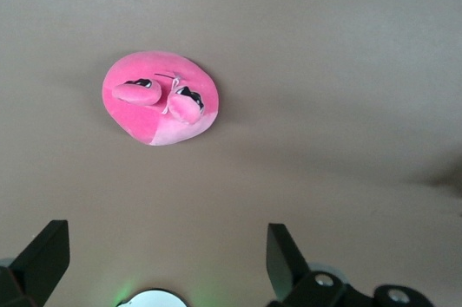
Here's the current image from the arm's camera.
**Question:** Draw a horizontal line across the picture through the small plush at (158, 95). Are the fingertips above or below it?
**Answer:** below

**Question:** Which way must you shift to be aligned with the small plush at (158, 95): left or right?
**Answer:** left

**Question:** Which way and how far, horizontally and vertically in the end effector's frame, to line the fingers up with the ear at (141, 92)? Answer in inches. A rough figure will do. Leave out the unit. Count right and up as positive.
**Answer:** [-2, 3]

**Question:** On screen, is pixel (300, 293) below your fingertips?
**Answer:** yes

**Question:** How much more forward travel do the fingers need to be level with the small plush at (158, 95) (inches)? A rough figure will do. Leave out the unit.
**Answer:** 11

